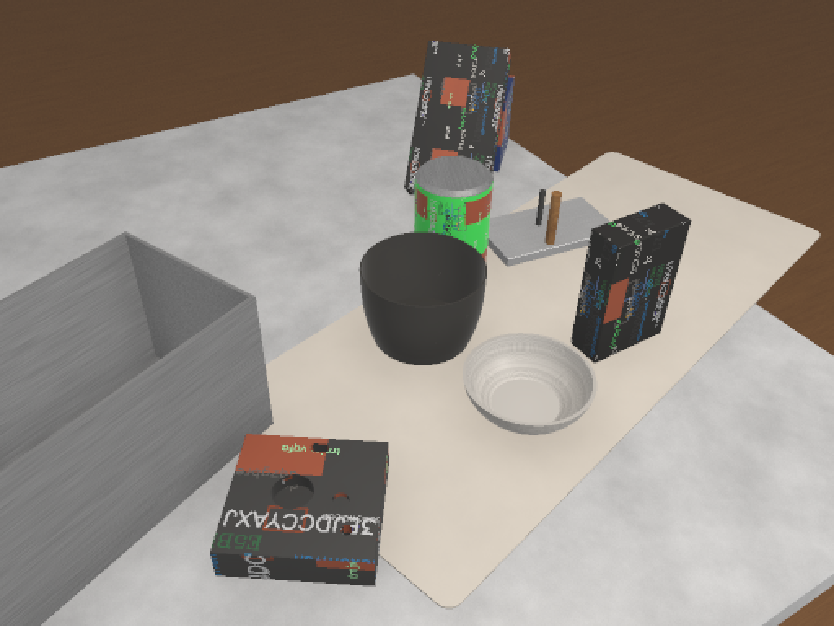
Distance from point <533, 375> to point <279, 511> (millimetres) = 254
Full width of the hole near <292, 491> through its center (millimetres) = 30
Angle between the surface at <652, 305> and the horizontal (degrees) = 90
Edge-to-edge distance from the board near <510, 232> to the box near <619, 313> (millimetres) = 116
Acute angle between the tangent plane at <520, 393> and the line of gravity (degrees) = 90
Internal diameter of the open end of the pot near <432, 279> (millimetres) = 108
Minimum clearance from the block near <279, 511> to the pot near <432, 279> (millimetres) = 108
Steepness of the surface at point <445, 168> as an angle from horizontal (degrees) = 0
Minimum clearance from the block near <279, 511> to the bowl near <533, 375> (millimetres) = 76
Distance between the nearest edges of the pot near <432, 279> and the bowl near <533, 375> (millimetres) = 20
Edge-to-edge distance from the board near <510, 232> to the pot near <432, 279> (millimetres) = 87
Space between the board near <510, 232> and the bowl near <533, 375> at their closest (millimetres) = 147
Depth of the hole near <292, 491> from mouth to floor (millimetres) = 12
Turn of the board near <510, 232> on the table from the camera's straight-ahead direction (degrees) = 65
